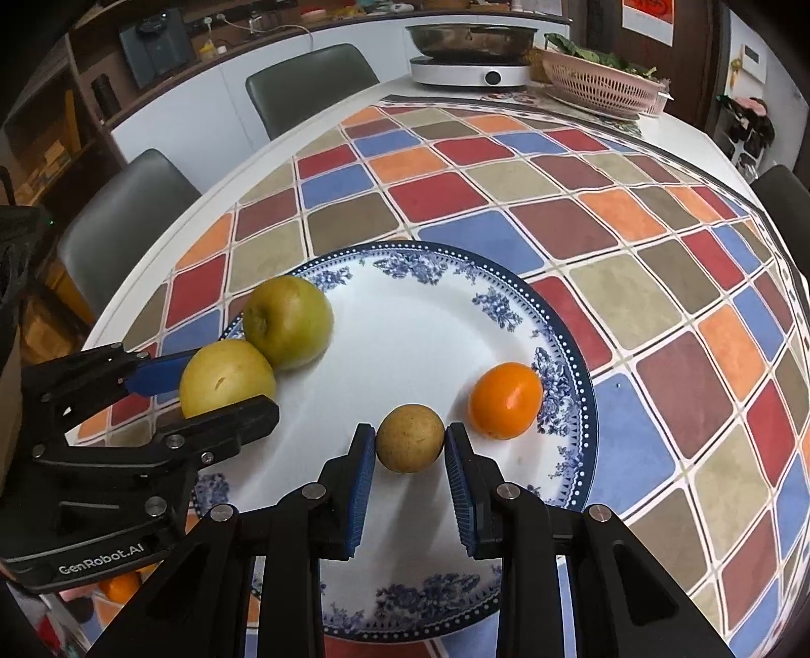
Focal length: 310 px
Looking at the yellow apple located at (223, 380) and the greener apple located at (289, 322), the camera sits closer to the yellow apple.
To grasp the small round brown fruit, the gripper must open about 2.5 cm.
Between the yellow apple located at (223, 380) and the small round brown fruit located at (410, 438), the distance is 8.2 cm.
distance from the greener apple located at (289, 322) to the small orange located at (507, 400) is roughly 10.5 cm
